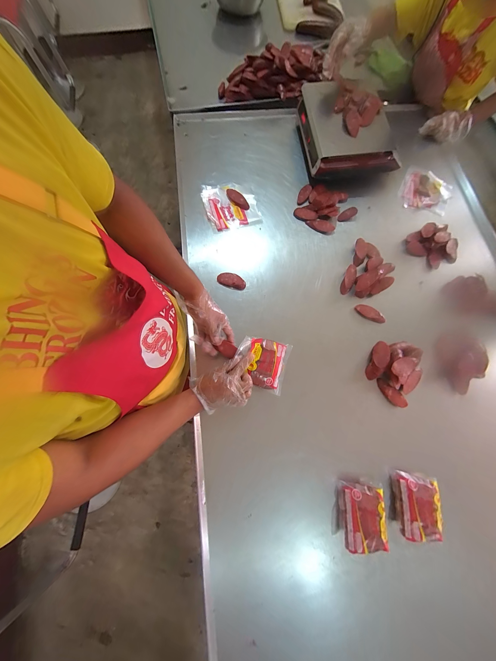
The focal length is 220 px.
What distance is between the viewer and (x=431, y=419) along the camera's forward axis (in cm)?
62.1

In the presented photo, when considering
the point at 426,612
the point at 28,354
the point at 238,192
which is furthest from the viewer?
the point at 238,192

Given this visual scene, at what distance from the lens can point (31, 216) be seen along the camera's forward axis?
202 mm

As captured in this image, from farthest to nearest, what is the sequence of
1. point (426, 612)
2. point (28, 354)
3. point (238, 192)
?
1. point (238, 192)
2. point (426, 612)
3. point (28, 354)

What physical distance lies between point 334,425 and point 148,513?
121.0cm

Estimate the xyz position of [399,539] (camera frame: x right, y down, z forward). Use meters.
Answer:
(0.369, 0.510, 0.539)

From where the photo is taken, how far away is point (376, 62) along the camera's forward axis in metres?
0.934

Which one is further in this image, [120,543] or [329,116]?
[120,543]

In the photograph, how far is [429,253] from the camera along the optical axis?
748mm

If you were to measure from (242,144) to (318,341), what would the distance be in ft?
2.706

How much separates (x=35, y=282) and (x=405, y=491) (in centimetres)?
80.2

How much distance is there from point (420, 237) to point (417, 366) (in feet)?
1.500

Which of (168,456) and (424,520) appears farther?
(168,456)

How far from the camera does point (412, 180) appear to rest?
840 millimetres

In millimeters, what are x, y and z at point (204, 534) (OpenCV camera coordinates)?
(-103, 480, 519)

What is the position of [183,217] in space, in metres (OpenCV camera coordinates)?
(-0.227, -0.395, 0.775)

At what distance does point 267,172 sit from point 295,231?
0.924 feet

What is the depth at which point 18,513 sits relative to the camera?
0.249 meters

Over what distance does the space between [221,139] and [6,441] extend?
43.46 inches

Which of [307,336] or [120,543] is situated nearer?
[307,336]

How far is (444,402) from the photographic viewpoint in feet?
2.050

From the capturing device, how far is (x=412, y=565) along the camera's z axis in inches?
20.72

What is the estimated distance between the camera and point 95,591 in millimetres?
1130
